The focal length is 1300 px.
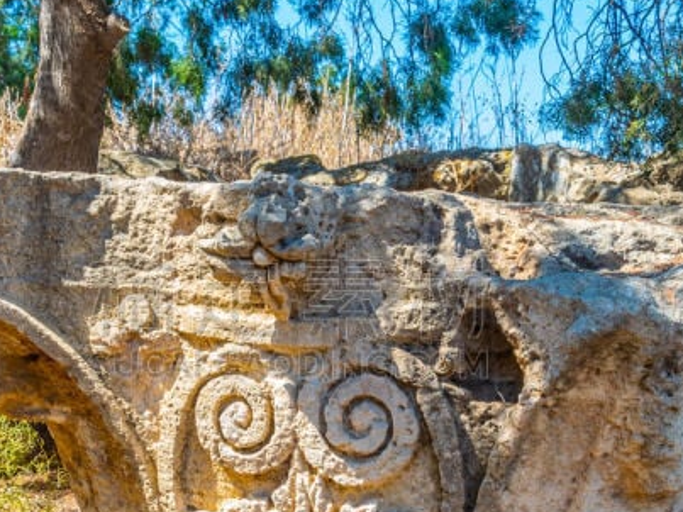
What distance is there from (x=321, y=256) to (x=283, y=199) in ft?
0.53

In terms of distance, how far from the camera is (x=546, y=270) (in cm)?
298

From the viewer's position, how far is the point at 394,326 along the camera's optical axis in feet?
9.68

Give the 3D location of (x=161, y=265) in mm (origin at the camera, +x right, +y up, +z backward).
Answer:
(-419, -22, -3019)

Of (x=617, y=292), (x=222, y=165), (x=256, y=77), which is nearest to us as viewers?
(x=617, y=292)

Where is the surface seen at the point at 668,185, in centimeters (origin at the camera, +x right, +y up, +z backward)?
(142, 30, -575)

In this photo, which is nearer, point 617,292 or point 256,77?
point 617,292

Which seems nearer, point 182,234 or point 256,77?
point 182,234

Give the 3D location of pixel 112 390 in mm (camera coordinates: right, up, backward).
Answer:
(-543, -319, -3056)

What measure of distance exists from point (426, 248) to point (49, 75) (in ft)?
7.68

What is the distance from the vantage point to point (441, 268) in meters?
2.96

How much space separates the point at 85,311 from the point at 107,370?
0.49ft

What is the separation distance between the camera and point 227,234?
287cm

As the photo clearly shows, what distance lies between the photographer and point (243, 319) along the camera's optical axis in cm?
296

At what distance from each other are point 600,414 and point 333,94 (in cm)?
332

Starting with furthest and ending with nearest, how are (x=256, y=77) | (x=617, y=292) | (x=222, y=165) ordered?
(x=222, y=165)
(x=256, y=77)
(x=617, y=292)

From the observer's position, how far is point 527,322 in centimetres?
283

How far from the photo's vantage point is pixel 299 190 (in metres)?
2.90

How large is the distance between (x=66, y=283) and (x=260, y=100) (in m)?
3.86

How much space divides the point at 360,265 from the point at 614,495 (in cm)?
77

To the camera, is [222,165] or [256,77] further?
[222,165]

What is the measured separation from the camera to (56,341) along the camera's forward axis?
9.89 feet

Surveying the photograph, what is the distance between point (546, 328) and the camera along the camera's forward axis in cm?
282
